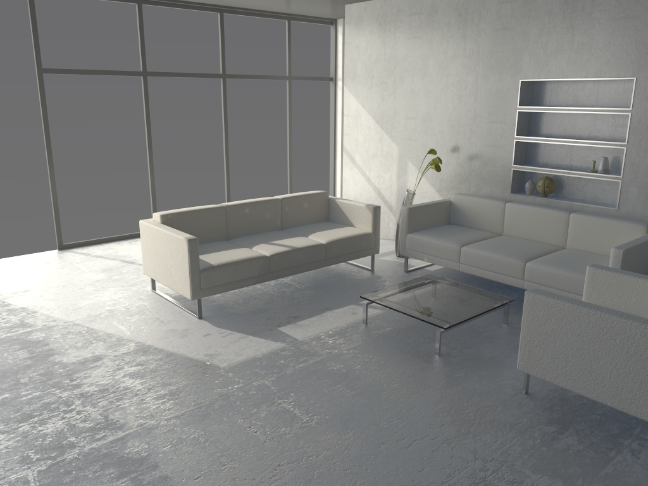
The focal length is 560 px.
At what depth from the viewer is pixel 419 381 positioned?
3113mm

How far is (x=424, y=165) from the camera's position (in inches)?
225

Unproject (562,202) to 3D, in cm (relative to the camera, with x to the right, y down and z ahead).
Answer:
(199, -34, 468)

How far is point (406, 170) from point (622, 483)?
4017 mm

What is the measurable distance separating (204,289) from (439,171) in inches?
95.2

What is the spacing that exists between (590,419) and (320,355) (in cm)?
150

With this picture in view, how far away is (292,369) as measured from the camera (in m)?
3.25

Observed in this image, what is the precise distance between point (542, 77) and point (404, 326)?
2437mm

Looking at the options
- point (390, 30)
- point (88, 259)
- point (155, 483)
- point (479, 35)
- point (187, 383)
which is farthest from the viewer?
point (390, 30)

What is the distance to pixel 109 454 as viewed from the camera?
248cm

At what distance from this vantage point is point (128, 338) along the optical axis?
11.9ft

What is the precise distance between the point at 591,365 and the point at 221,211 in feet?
9.81

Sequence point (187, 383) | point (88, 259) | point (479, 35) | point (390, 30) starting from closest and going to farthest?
point (187, 383) → point (479, 35) → point (88, 259) → point (390, 30)

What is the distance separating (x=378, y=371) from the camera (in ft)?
10.6

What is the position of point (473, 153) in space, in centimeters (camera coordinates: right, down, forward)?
(140, -84, 525)

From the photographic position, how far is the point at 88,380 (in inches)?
122

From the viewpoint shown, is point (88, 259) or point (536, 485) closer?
point (536, 485)

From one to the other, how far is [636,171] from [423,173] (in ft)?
5.89

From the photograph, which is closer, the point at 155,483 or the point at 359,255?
the point at 155,483

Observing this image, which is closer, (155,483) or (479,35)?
(155,483)

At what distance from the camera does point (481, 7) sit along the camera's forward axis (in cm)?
495

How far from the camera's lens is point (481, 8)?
4.95 meters

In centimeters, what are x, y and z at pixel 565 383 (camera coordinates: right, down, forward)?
(117, 68, 272)
